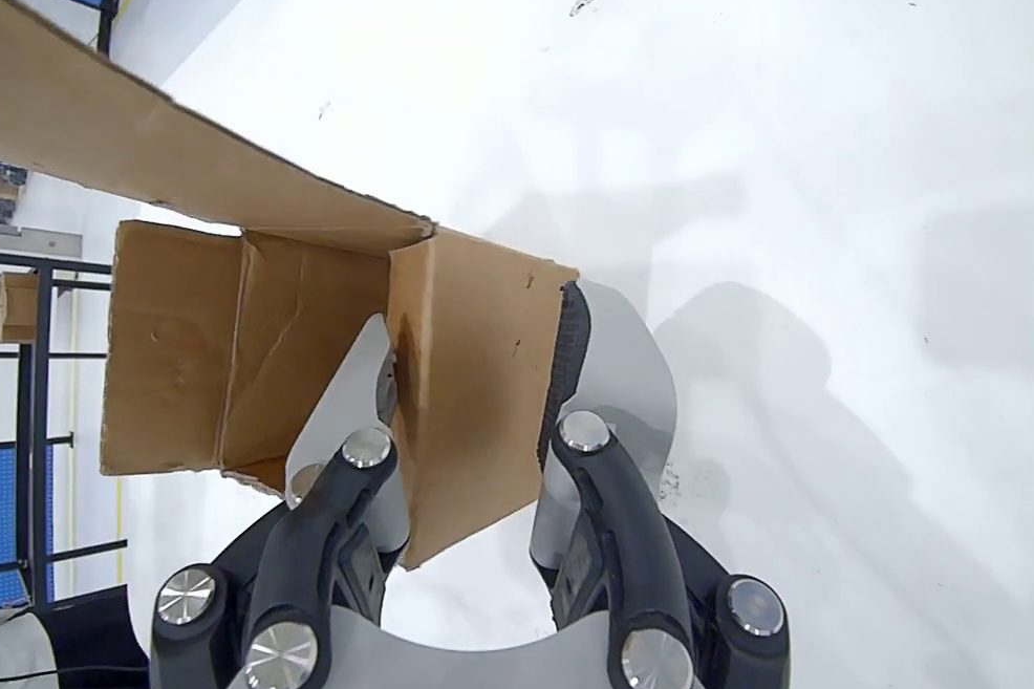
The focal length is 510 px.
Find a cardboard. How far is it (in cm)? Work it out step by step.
Pixel: (14, 298)
Edge pixels: (15, 273), (15, 343)
Size in pixels = 343 − 273 = 70 px
True size ≈ 15.3 cm
Distance = focal length × true size ÷ size in pixels = 510 × 15.3 ÷ 70 = 111.5 cm
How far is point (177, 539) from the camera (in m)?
0.445
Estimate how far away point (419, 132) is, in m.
0.251
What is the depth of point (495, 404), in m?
0.131
